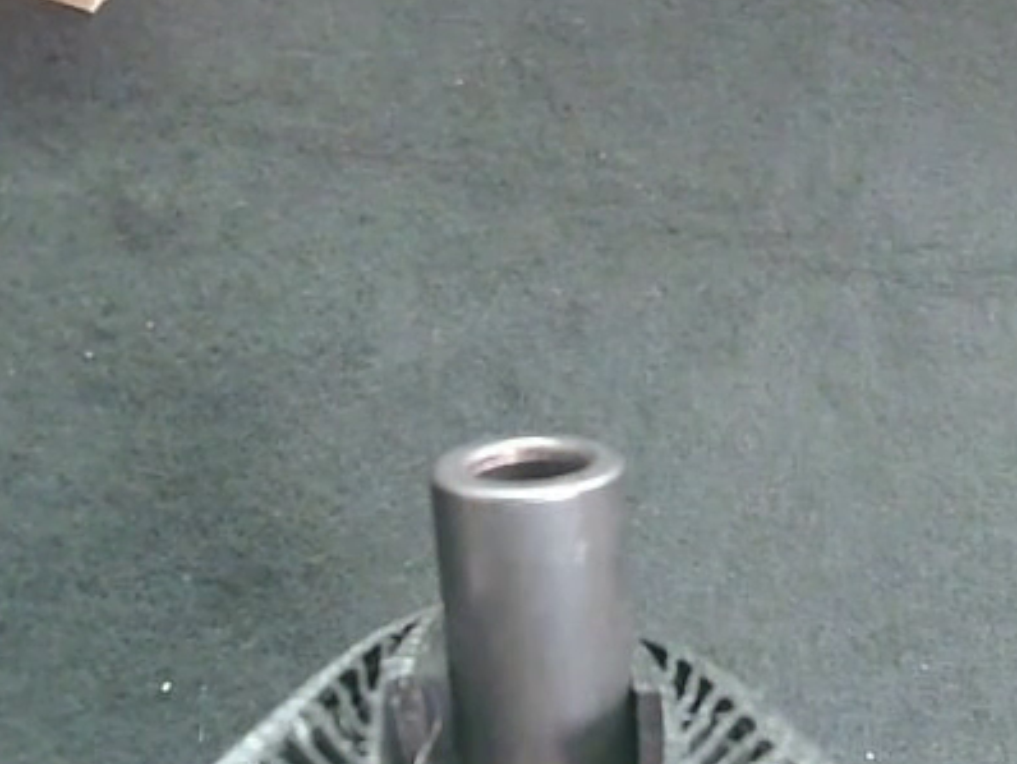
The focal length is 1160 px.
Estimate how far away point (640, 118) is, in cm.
24.7
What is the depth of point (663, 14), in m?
0.259
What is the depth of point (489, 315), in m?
0.220
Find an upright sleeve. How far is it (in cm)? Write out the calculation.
Location: (532, 591)
Endpoints: (446, 639), (632, 626)
Size in the image = sqrt((632 - 446)^2 + (639 - 626)^2) = 186 px
Actual size ≈ 1.8 cm
Depth = focal length * actual size / size in the image = 1160 * 1.8 / 186 = 11.2 cm
